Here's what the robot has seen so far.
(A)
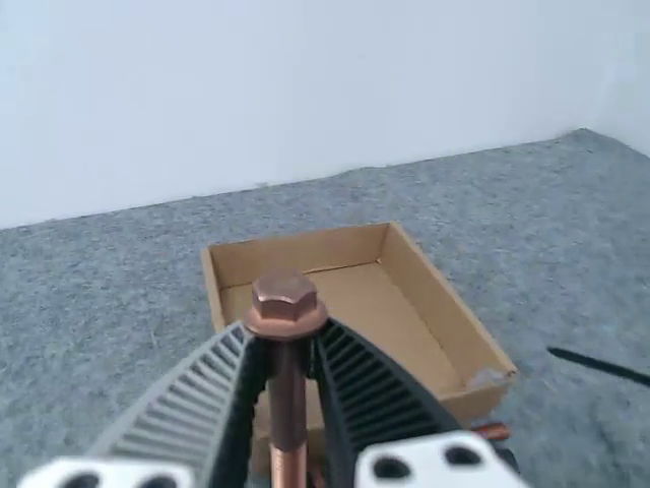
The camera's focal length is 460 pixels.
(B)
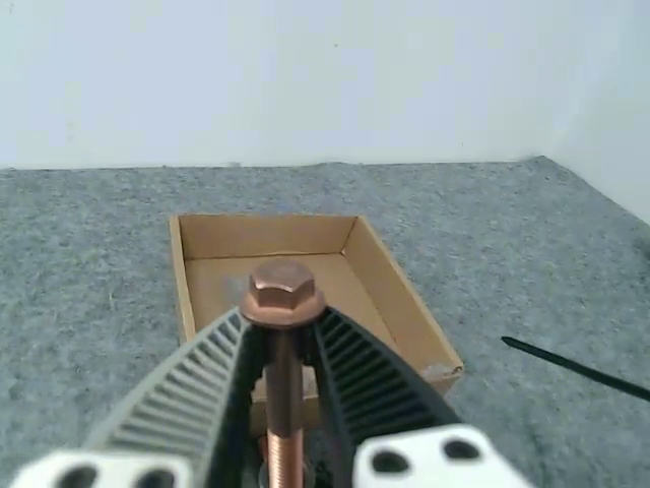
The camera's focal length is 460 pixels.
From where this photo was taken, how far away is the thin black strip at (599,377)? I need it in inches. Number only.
13.8
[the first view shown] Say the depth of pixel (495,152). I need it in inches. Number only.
23.2
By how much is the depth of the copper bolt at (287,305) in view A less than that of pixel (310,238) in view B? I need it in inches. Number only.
10.4
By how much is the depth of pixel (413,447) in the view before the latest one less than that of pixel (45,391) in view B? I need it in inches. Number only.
6.6
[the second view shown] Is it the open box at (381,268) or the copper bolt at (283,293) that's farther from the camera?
open box
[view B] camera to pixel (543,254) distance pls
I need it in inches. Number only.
18.9
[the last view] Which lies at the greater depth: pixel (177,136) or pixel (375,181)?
pixel (375,181)
